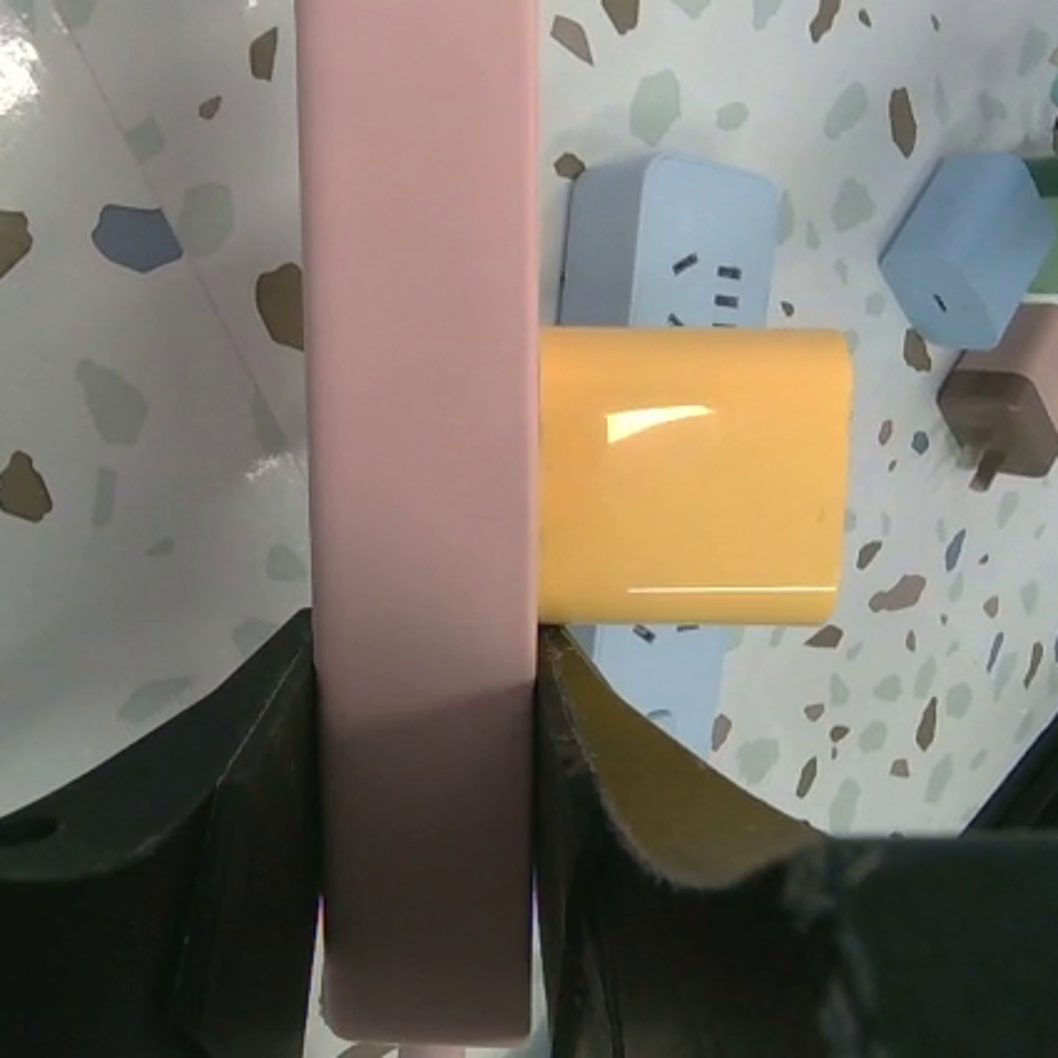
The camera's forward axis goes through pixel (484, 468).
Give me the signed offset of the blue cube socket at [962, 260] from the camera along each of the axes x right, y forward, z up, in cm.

(13.7, 27.6, 6.0)

